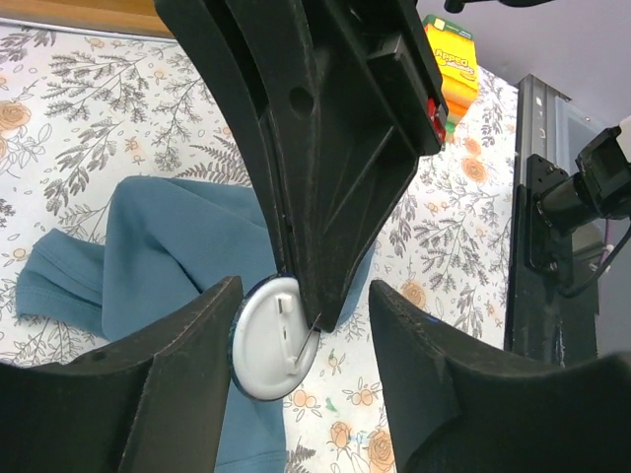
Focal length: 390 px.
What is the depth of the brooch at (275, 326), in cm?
12.7
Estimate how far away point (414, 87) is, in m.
0.130
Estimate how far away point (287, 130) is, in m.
0.120
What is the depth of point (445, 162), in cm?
49.6
